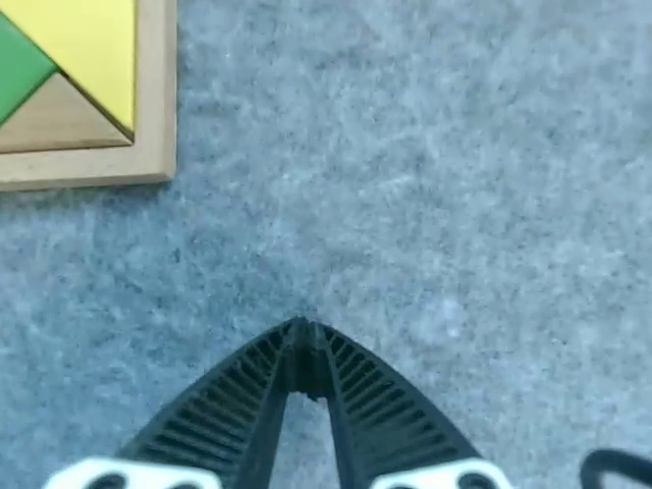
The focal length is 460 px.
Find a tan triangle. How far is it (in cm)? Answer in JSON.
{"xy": [57, 119], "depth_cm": 14.0}
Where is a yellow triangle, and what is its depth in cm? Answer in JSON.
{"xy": [87, 36], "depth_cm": 14.4}
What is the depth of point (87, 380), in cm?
13.7
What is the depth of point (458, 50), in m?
0.15
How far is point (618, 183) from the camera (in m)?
0.14
